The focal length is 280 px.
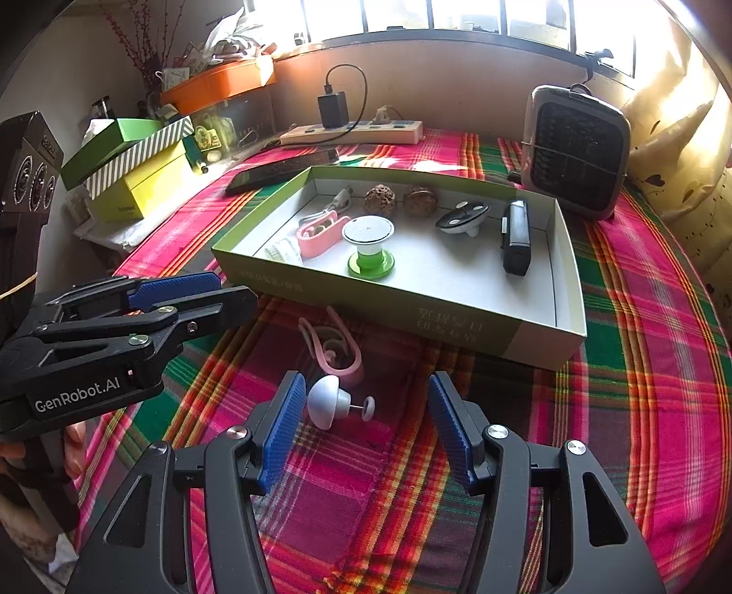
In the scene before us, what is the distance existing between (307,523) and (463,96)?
62.5 cm

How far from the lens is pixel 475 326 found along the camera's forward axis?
130 mm

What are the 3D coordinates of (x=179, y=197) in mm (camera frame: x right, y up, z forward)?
(-330, 196, 398)

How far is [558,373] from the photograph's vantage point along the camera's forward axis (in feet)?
0.426

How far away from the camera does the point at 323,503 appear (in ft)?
0.344

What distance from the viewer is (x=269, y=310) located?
18.5 centimetres

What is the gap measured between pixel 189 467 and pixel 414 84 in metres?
0.623

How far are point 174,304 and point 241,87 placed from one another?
0.562 m

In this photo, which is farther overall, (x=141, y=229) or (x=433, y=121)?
(x=433, y=121)

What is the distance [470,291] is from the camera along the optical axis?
0.175m

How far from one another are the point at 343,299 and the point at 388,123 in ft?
1.310

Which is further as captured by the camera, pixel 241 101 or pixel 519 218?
pixel 241 101

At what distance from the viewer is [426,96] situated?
432 mm

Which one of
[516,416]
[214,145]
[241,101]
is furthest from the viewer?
[214,145]

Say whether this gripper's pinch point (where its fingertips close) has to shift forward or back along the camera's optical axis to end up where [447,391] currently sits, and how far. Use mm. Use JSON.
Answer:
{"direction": "back", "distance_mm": 31}

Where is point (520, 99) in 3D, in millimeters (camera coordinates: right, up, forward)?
(290, 385, 355)

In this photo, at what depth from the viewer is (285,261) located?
0.584 feet

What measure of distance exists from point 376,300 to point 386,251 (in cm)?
6.6

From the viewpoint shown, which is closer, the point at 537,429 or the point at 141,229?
the point at 537,429

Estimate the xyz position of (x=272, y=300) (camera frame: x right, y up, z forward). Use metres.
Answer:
(-0.064, 0.004, 0.191)

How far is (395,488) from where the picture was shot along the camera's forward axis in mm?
107

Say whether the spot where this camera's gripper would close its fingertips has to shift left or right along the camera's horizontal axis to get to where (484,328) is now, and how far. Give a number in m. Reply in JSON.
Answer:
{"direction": "right", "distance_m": 0.058}

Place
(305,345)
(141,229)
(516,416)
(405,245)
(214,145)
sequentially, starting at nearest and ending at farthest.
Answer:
(516,416) → (305,345) → (405,245) → (141,229) → (214,145)

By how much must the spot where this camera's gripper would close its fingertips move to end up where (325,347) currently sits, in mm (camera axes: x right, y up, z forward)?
(-21, 15, 18)

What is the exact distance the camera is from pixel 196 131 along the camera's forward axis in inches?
18.73

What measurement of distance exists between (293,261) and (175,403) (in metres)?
0.124

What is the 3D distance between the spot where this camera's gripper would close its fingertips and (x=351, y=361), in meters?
0.019
